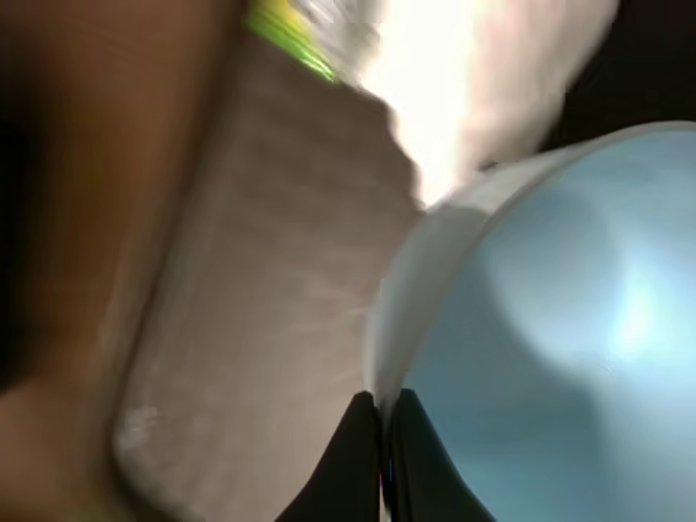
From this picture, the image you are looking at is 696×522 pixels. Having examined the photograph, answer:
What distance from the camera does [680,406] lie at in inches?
5.24

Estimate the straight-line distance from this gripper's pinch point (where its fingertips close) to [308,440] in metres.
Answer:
0.146

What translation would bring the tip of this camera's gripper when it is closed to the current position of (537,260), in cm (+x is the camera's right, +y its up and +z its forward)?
(5.0, 3.5, 4.0)

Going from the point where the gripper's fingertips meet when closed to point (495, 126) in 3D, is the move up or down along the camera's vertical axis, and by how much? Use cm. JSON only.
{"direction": "up", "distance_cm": 8.0}

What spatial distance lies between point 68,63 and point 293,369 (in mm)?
181

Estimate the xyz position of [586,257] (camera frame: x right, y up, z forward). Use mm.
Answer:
(71, 1, 135)

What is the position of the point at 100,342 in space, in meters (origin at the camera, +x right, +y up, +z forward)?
(-0.131, -0.044, 0.257)

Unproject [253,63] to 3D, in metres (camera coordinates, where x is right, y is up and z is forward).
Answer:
(-0.040, 0.083, 0.200)

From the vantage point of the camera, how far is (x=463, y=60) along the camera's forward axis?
145mm

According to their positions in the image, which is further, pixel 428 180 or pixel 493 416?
pixel 428 180

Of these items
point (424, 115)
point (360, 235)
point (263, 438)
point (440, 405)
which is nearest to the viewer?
point (440, 405)

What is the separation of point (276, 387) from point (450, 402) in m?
0.118

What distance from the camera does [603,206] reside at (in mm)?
130

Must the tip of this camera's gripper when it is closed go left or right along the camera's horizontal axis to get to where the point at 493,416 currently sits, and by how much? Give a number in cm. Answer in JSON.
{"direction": "right", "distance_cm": 3.7}

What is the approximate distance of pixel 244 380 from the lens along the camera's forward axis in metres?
0.233

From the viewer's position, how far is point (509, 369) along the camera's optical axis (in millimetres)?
138

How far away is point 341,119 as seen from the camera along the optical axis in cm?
19.5

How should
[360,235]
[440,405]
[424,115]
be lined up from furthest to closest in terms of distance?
1. [360,235]
2. [424,115]
3. [440,405]

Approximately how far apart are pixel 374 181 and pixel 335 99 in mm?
37

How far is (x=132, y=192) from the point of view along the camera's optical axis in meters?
0.233

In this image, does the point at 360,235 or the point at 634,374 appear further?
the point at 360,235

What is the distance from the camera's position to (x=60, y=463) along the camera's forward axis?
0.284 m

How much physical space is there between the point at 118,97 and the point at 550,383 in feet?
0.727

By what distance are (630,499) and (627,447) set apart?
0.014 metres

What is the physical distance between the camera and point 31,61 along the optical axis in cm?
23.6

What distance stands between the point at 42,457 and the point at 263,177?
0.223 meters
